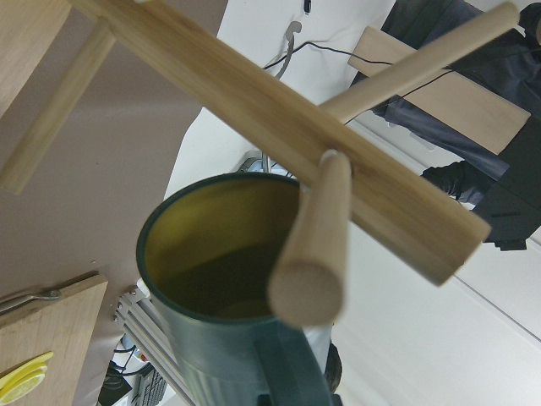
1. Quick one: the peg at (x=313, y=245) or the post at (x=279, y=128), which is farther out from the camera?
The post lies farther out.
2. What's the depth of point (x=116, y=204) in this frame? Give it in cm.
Its depth is about 45 cm.
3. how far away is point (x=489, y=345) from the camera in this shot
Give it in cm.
Estimated at 222 cm.
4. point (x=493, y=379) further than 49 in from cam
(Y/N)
Y
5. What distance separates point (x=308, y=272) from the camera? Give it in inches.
I'd estimate 3 in.
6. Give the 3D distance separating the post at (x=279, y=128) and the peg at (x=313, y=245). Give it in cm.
approx 8 cm
